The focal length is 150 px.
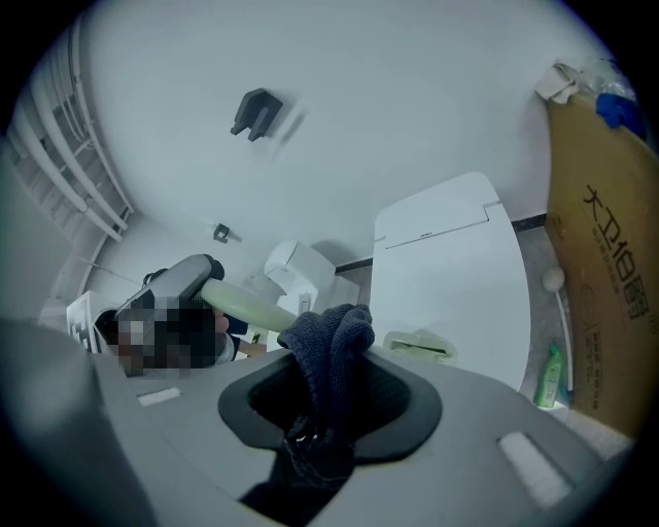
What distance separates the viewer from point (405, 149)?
1.412 ft

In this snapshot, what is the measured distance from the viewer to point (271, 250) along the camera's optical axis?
143.9 centimetres

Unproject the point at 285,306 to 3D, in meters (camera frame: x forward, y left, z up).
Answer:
(0.935, 0.272, -0.241)

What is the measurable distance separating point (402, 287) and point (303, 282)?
60.5 centimetres

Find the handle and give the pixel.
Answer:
[245,306]

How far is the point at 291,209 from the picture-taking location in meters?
0.869

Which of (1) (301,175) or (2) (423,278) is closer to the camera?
(2) (423,278)

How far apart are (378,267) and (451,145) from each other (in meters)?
0.494

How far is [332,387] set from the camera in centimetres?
7.5

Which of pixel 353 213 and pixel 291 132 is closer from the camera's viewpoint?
pixel 291 132

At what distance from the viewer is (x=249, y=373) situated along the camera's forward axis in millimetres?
60

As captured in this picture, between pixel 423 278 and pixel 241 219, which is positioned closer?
pixel 423 278

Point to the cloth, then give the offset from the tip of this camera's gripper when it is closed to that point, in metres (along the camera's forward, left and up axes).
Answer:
[327, 344], offset (-0.021, -0.006, 0.008)

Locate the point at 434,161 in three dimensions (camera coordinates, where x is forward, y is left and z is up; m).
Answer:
(0.428, -0.376, 0.384)

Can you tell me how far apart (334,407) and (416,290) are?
1.193ft

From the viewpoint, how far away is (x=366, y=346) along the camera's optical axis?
8.8cm

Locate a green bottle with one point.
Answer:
[550,376]

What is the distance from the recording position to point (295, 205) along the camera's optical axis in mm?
832

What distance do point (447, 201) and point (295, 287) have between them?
2.992 ft

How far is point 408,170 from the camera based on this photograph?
49.7cm
